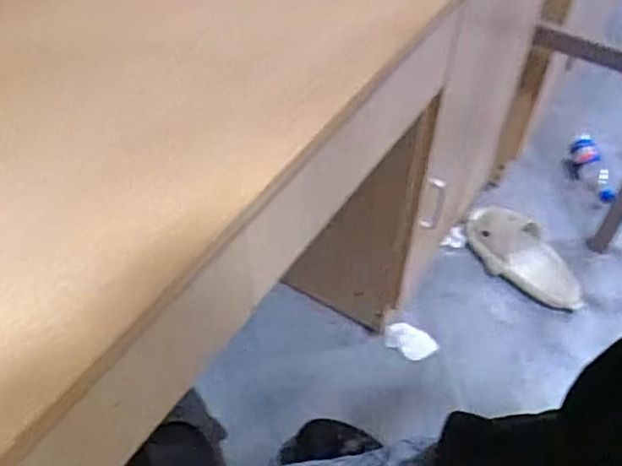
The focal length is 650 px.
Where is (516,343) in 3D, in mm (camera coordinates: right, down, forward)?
(373, 200, 1175)

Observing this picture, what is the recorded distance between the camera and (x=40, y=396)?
34.1 cm

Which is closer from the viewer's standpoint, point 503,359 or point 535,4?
point 535,4

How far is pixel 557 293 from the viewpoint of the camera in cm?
122.3

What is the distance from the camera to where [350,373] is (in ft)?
3.719

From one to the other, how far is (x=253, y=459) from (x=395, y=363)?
0.295m

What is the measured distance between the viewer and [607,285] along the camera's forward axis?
124.0 centimetres

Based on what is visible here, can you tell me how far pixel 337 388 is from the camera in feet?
3.673

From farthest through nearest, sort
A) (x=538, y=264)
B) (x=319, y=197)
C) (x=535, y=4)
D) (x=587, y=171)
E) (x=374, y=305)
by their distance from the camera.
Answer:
(x=587, y=171), (x=538, y=264), (x=374, y=305), (x=535, y=4), (x=319, y=197)

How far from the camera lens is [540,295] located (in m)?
1.221

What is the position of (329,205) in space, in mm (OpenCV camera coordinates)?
(18, -27, 637)

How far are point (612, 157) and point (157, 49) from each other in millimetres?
1104

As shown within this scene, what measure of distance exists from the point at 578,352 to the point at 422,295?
0.974 ft

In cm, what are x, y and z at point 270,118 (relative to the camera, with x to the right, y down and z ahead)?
(-3.9, -11.2, 63.6)

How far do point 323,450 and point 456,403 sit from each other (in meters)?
0.271

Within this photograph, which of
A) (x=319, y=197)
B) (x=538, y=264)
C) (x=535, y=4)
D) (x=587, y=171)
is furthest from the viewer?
(x=587, y=171)

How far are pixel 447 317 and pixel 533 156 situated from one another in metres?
0.514

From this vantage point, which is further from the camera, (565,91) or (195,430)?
(565,91)

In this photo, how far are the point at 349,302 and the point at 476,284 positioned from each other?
27.3 centimetres

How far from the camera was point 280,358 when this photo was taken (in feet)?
3.685

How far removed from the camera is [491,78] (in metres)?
1.073

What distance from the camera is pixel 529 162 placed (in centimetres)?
147.8
